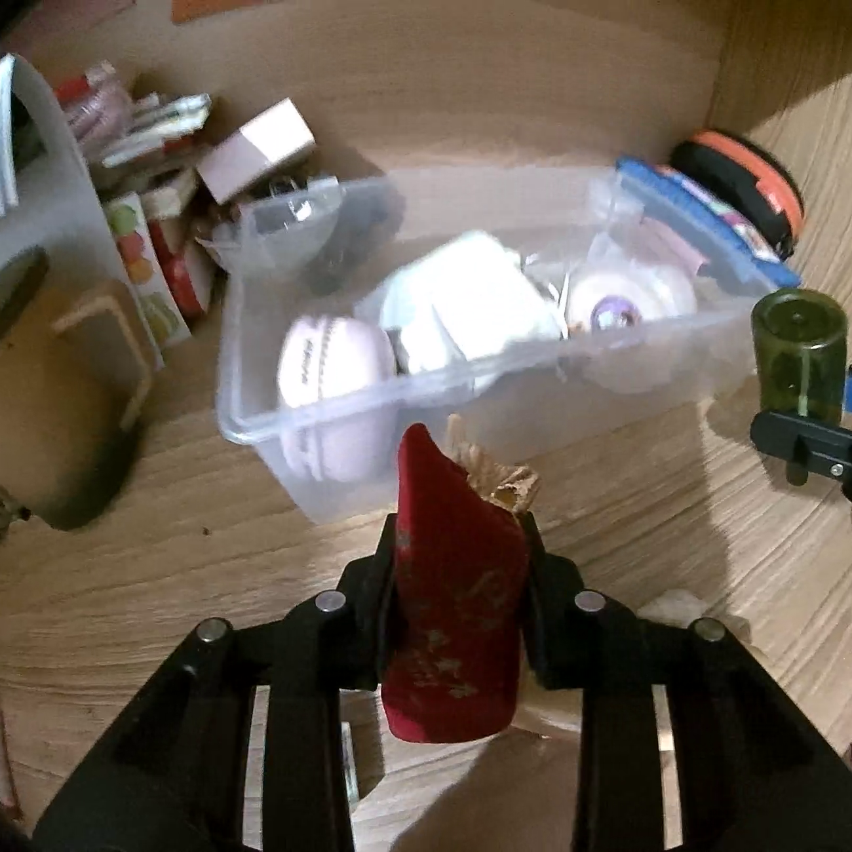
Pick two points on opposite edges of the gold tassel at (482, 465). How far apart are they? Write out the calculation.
Actual span: about 3.2 cm
Opposite edges: (445, 439), (532, 501)
Span in the image = sqrt((532 - 445)^2 + (501 - 439)^2) = 107 px
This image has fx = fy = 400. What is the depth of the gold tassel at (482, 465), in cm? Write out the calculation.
Distance from the camera = focal length * actual span / span in the image = 400 * 3.2 / 107 = 12.0 cm
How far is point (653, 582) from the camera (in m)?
0.144
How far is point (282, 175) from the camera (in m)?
0.199
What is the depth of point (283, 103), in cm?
15.9
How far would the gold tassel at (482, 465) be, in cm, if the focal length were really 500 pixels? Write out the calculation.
Distance from the camera = focal length * actual span / span in the image = 500 * 3.2 / 107 = 15.0 cm
